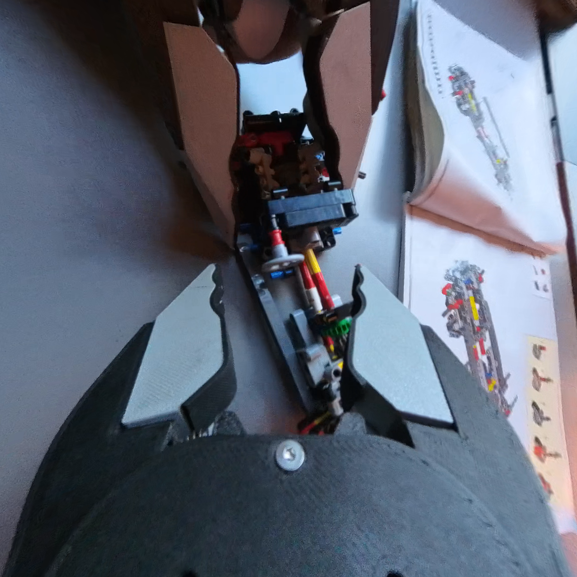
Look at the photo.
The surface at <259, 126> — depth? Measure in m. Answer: approx. 0.153 m
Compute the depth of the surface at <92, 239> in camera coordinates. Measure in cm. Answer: approx. 14.2 cm
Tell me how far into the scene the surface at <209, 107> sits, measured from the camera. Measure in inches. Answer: approx. 4.0 in
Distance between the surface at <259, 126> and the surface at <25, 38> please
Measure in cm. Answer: approx. 15.1 cm
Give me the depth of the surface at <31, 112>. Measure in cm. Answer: approx. 14.3 cm
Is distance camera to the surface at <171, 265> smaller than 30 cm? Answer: yes
